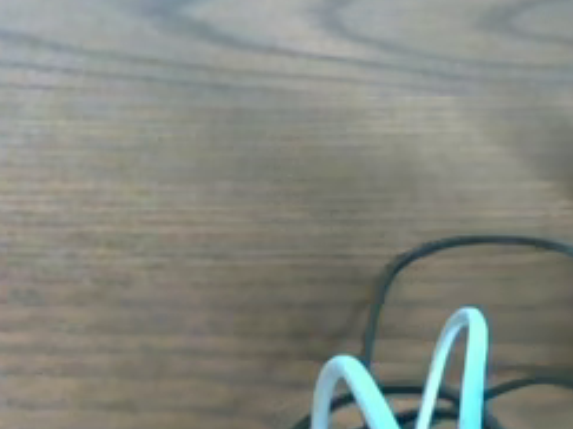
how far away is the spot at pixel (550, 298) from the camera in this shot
38.2 centimetres
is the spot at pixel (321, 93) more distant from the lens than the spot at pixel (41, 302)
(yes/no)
yes
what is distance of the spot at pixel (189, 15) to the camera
46.0 centimetres
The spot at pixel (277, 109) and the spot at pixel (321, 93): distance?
2.8 centimetres
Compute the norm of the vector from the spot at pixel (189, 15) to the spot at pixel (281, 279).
17.0 centimetres
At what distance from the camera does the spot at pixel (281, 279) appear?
38.2 centimetres
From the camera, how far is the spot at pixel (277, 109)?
43.1 centimetres
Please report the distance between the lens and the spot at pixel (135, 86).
43.3 centimetres
